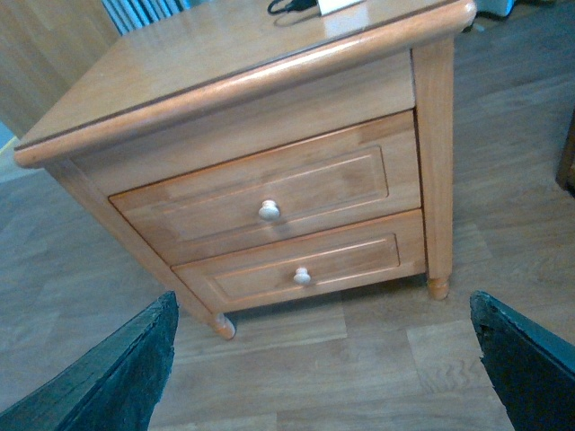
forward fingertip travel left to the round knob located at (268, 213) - 0.31m.
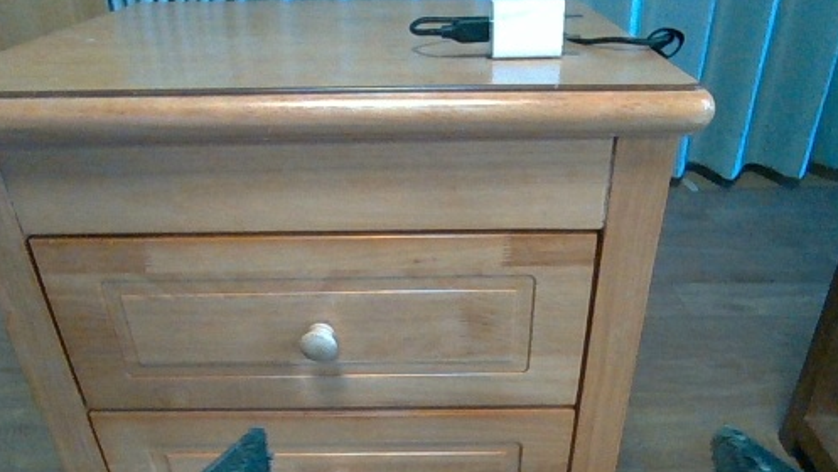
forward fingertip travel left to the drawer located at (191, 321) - 0.32m.
